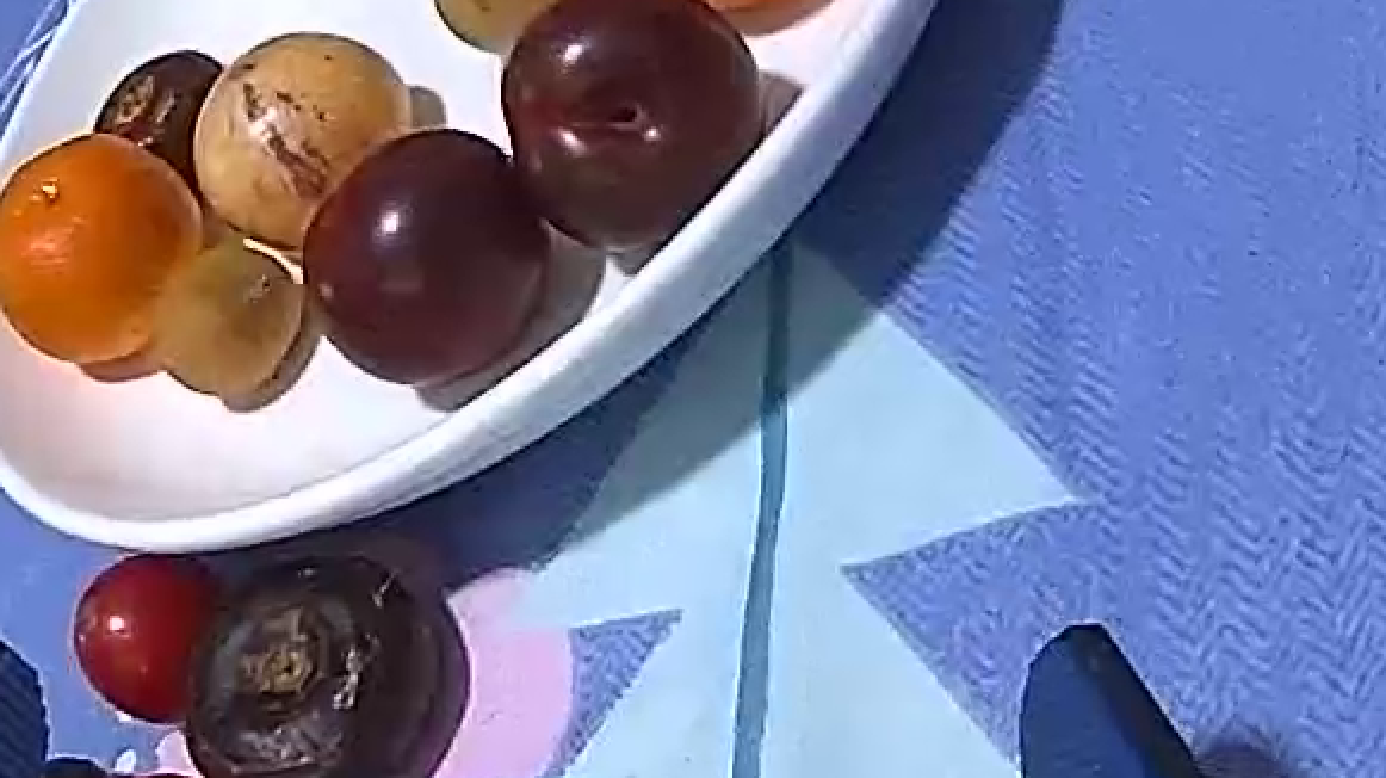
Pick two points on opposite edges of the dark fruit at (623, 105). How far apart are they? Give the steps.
Real span ≈ 3.8 cm
Edges: (532, 197), (718, 11)
Apparent span = √((718 - 532)² + (197 - 11)²) = 263 px
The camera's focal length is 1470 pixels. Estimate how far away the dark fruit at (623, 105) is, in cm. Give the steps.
Distance = focal length · real span / apparent span = 1470 · 3.8 / 263 = 21.2 cm
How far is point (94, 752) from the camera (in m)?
0.264
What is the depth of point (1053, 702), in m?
0.112
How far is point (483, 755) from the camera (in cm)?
20.9
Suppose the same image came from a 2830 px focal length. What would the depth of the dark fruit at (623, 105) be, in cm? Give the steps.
Distance = focal length · real span / apparent span = 2830 · 3.8 / 263 = 40.9 cm
